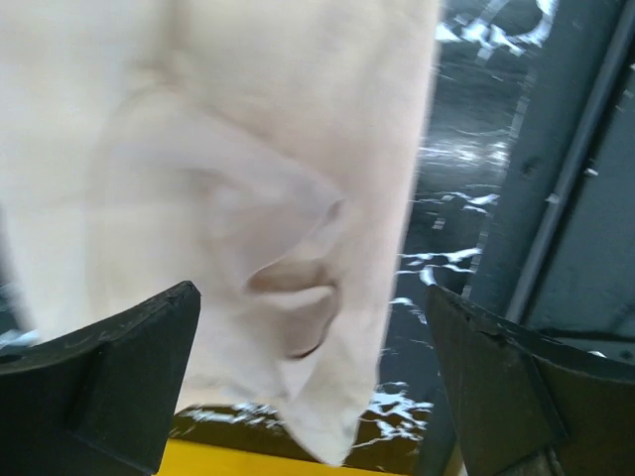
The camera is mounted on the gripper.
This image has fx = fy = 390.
Operator: How far are the gripper fingertips from the beige shirt at pixel (198, 148), in mm?
Robot: 105 mm away.
